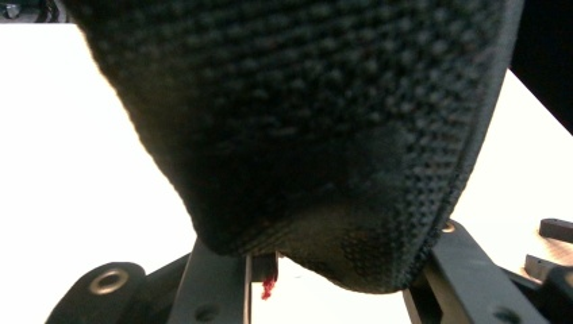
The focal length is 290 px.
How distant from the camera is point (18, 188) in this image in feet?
0.809

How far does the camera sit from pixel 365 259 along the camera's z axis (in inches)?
2.42

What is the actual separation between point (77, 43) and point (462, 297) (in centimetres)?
43.0

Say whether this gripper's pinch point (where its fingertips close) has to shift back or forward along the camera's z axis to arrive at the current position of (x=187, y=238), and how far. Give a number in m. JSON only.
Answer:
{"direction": "forward", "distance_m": 0.140}

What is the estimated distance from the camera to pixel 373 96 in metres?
0.040

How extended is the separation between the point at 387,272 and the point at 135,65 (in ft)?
0.202

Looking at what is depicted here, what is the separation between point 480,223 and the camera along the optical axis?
1.028 ft

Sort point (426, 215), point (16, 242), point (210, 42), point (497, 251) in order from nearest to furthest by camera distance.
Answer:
point (210, 42) < point (426, 215) < point (16, 242) < point (497, 251)

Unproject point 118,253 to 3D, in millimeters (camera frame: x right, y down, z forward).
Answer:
(-138, 73, 236)

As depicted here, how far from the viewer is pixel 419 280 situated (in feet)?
0.238

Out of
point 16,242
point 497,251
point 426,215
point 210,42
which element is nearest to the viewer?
point 210,42

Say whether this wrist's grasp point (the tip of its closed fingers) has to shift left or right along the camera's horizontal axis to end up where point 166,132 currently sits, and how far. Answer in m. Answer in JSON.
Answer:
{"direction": "left", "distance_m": 0.027}

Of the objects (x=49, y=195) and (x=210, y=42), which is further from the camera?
(x=49, y=195)

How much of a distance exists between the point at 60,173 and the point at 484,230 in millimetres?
423

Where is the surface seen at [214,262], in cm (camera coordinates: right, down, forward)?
(-1.6, 2.2, 6.5)

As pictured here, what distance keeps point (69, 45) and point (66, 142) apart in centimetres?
13.8

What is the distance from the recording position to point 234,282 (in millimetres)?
60

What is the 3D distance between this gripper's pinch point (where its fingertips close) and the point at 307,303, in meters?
0.172

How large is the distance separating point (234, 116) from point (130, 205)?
257mm

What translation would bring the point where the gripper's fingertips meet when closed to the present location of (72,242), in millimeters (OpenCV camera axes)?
(-184, 58, 122)

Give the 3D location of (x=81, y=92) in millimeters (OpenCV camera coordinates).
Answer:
(-217, -75, 305)

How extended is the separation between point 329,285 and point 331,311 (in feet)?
0.066

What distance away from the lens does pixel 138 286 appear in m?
0.060

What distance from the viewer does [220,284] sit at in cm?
5.9

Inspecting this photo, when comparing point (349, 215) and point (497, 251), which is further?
point (497, 251)

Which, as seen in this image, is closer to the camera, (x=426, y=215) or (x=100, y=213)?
(x=426, y=215)

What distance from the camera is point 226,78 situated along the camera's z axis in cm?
3.7
